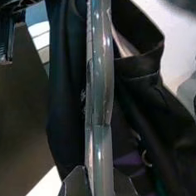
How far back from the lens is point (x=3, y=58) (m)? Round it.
~0.31 m.
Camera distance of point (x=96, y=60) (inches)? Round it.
~4 in.
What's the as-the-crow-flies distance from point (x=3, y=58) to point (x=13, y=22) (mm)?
~34 mm.
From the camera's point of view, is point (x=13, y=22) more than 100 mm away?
Yes.
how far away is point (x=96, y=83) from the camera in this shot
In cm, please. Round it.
~9 cm.
